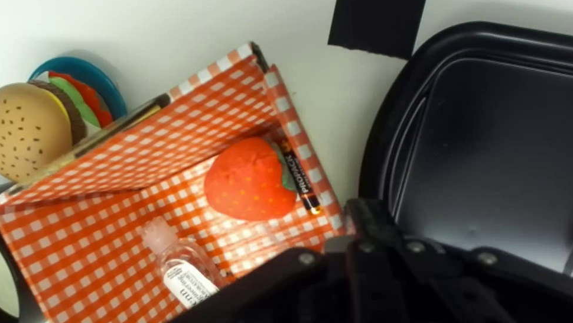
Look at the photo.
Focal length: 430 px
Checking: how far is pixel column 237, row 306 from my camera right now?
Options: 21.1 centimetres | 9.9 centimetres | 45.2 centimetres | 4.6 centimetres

9.9 centimetres

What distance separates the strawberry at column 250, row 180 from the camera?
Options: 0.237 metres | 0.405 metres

0.237 metres

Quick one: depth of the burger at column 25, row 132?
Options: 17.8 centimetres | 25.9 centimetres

25.9 centimetres

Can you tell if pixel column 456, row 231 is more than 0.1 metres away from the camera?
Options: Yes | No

Yes

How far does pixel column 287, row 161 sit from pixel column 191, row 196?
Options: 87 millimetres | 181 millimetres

87 millimetres

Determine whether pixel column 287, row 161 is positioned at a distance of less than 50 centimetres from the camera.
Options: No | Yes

Yes

